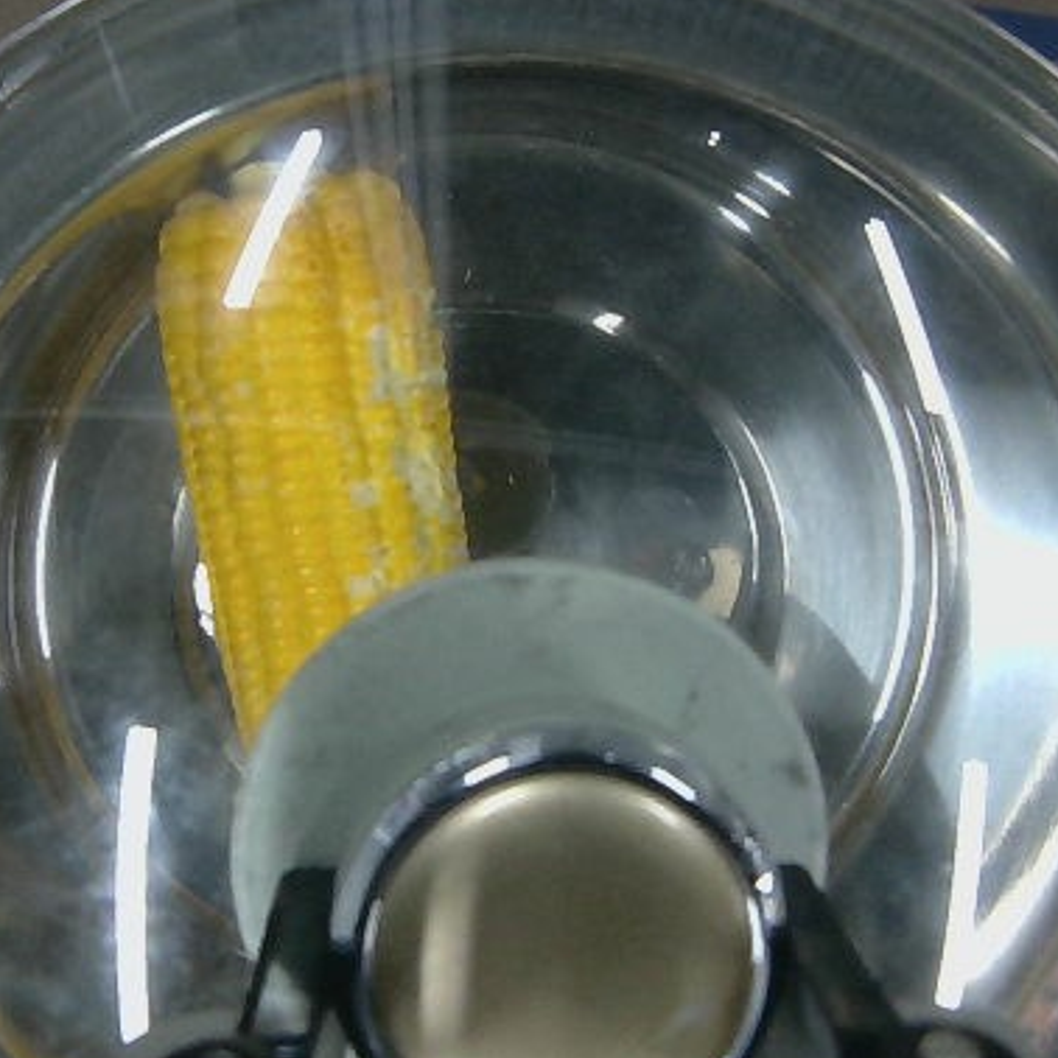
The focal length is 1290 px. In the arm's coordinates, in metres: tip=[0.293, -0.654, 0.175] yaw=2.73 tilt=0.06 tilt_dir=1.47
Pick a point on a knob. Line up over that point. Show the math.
Knob: pixel (555, 933)
Where the gripper would land: (544, 944)
Error right in the picture ≈ 0.000 m
Error up in the picture ≈ 0.013 m
Picture right, in the arm's axes = (cos(yaw), sin(yaw)) = (cos(2.73), sin(2.73)) = (-0.916, 0.400)
Picture up, in the arm's axes = (-sin(yaw), cos(yaw)) = (-0.400, -0.916)
Move = error right × picture right + error up × picture up = 0.000 × (-0.916, 0.400) + 0.013 × (-0.400, -0.916) = (-0.005, -0.012) m
Goal = tip + move = (0.293, -0.654) + (-0.005, -0.012) = (0.288, -0.666) m
Length of the move = √((-0.005)² + (-0.012)²) = 0.013 m
Lined up before the move (within 0.02 m)? 0.013 < 0.02, so yes
